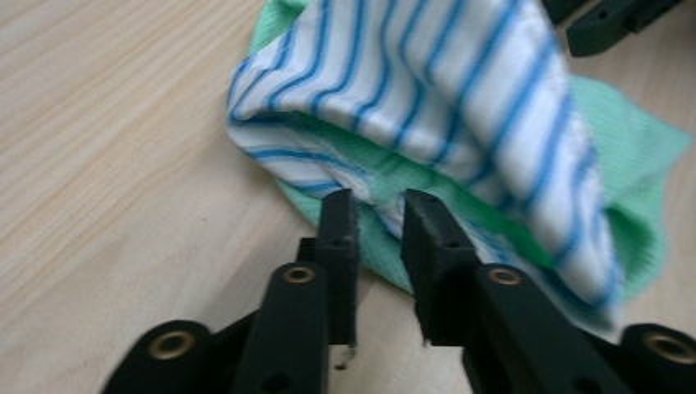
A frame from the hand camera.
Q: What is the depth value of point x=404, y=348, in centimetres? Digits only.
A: 12.1
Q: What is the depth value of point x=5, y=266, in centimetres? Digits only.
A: 11.7
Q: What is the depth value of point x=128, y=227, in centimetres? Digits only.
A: 12.6
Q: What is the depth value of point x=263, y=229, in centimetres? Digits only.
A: 13.1
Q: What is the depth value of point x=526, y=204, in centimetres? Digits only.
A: 9.4
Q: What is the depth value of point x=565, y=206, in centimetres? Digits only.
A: 9.0
